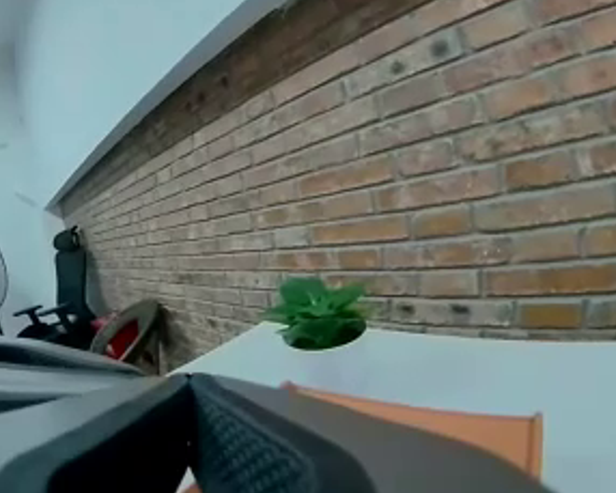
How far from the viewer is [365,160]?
69.1cm

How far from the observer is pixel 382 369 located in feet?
1.638

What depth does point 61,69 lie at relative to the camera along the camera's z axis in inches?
49.84

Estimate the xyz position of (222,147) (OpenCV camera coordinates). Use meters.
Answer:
(-0.242, -0.297, 0.922)

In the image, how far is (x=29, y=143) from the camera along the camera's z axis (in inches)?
84.09

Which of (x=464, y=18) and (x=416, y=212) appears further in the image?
(x=416, y=212)

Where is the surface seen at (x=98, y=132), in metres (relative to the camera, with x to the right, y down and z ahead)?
(-0.869, -0.493, 1.130)

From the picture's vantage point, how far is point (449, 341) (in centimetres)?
53.4

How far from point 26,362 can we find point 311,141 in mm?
715

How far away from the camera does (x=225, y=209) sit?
99.5 cm

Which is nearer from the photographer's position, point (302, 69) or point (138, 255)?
point (302, 69)

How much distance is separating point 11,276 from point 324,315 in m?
3.113

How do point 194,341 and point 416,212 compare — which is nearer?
point 416,212

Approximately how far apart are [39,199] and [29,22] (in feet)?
5.187

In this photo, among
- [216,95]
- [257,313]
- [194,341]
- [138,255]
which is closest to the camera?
[216,95]

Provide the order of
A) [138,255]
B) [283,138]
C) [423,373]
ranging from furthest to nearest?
1. [138,255]
2. [283,138]
3. [423,373]

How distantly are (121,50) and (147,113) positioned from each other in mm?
246

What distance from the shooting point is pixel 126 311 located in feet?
4.995

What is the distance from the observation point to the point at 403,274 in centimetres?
71.3

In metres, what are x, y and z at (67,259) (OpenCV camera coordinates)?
(-1.769, 0.135, 1.993)

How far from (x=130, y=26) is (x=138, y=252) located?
1064 millimetres

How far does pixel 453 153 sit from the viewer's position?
1.939 feet

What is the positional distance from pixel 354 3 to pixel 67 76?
1515mm
